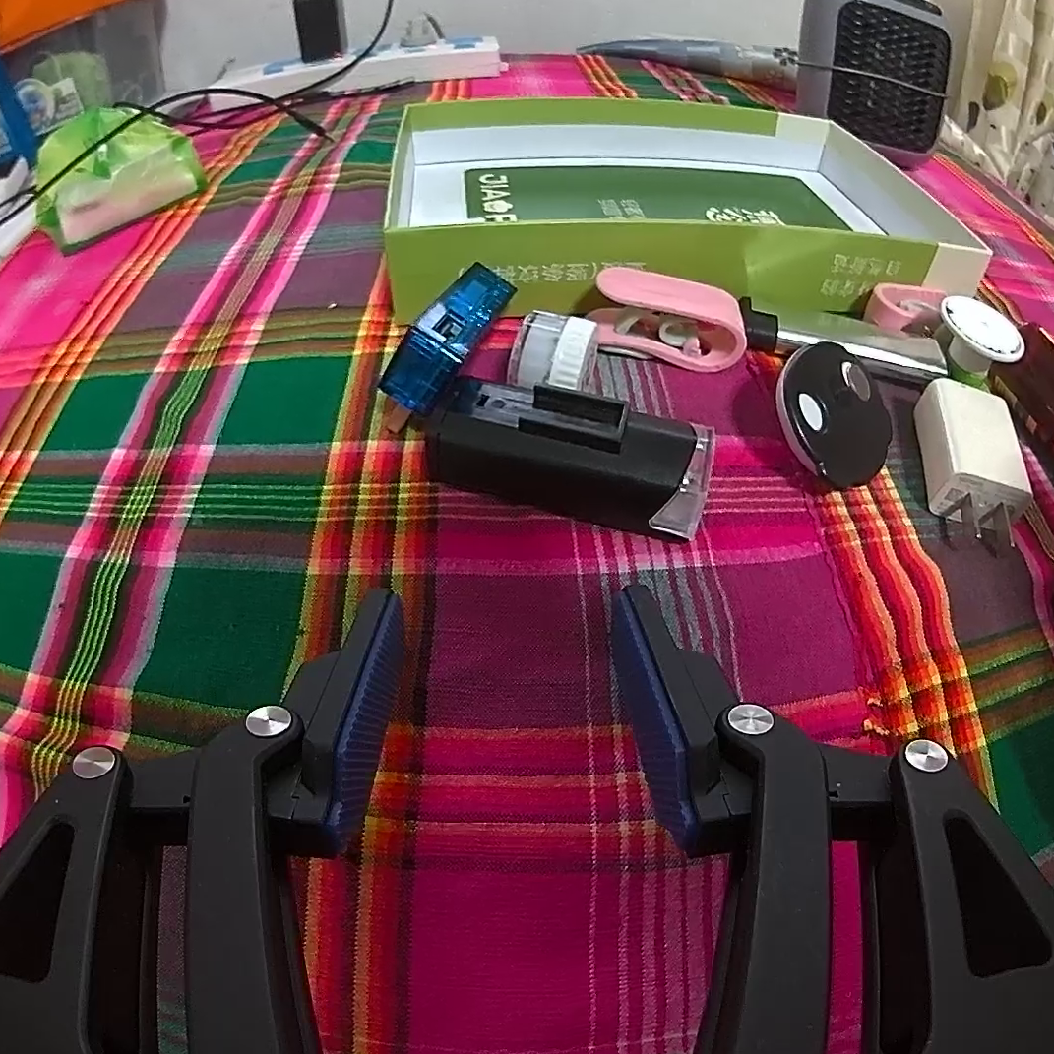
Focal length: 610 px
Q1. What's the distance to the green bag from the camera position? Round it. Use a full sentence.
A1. The green bag appears at a camera distance of 24 centimetres.

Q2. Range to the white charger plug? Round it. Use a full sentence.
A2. Looking through the camera, the white charger plug is about 13 centimetres away.

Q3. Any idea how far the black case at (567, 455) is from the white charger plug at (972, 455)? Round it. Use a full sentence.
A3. A straight line from the black case to the white charger plug would be 11 centimetres long.

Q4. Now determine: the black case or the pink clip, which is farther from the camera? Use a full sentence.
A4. Measured from the camera, the farther of the black case and the pink clip is the pink clip.

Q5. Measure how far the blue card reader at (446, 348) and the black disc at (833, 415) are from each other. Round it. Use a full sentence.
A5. The segment joining the blue card reader and the black disc has a length of 10 centimetres.

